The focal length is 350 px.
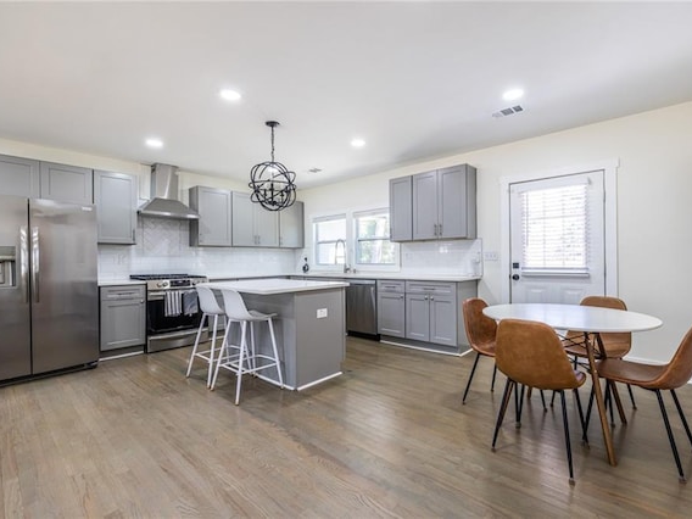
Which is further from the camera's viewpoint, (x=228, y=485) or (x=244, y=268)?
(x=244, y=268)

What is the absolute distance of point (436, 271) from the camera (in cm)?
505

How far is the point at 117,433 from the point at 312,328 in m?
1.58

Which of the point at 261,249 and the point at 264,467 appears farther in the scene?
the point at 261,249

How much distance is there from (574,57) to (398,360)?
322cm

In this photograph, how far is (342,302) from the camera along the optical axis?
140 inches

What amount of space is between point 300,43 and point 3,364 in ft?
13.0

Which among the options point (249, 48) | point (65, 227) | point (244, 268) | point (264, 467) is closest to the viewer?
point (264, 467)

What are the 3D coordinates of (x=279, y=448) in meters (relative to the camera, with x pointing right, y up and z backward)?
(-0.41, -1.17, -2.21)

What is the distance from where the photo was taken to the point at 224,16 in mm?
2094

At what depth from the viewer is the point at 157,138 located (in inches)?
162

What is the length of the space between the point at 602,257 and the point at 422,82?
2.60 metres

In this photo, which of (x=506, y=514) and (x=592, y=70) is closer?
(x=506, y=514)

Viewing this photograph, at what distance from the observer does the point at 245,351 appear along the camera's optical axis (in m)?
3.34

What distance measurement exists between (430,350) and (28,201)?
4.62 m

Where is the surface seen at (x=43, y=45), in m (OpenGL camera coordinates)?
(-1.98, 1.40, -2.39)

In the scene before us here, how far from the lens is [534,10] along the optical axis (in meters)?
2.01

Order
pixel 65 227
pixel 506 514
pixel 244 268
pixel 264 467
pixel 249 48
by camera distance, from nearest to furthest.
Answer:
pixel 506 514 → pixel 264 467 → pixel 249 48 → pixel 65 227 → pixel 244 268

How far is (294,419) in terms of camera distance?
2602 millimetres

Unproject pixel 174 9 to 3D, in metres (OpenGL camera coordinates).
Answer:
(-0.96, 1.41, -2.03)

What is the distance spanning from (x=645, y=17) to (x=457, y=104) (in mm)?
1390

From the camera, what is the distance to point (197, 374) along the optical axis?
12.1 feet

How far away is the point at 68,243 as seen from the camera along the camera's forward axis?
384 centimetres
